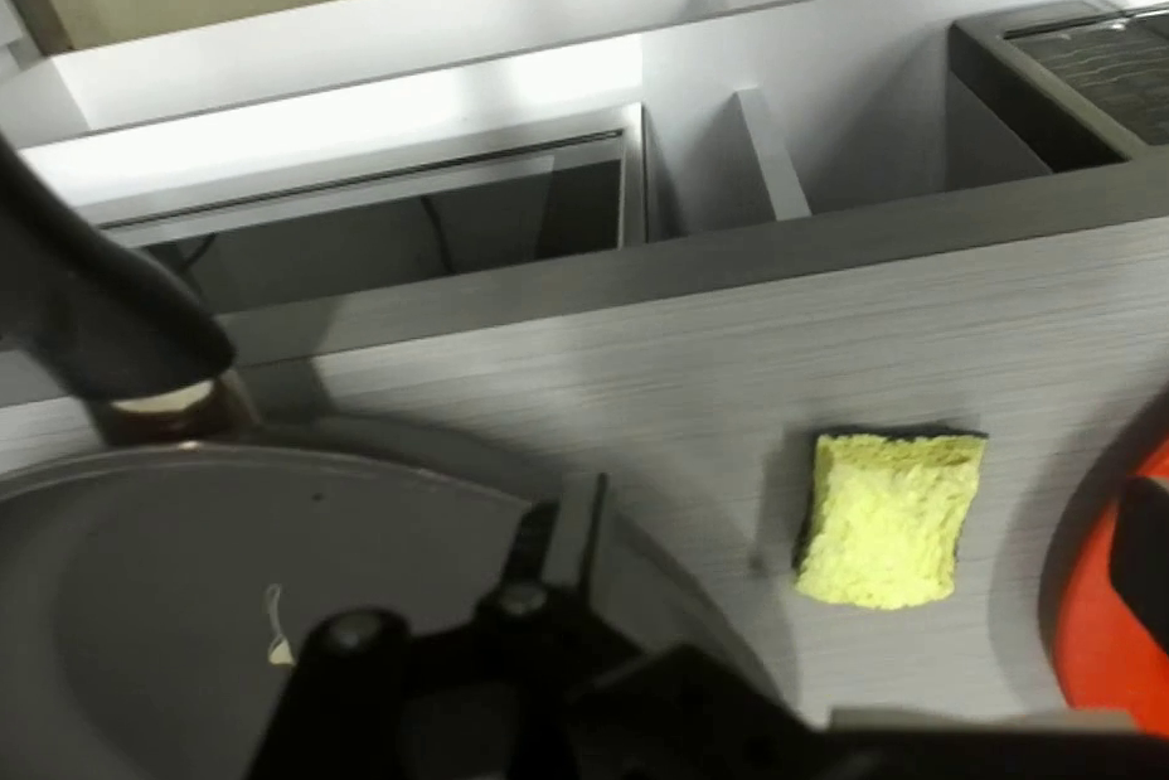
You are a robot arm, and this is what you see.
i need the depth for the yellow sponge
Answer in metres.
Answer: 0.293 metres, roughly.
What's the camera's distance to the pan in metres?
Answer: The depth is 0.320 metres.
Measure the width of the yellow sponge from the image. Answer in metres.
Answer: That'd be about 0.051 metres.
